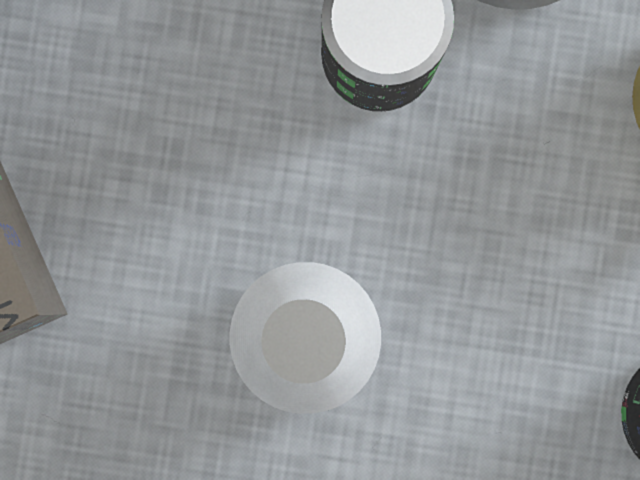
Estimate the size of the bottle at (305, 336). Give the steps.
Real size: about 5.9 cm
Edge pixels: (305, 262), (305, 413)
Apparent size = 413 - 262 = 151 px
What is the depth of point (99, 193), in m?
1.043
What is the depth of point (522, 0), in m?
1.015
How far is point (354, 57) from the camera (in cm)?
91.1
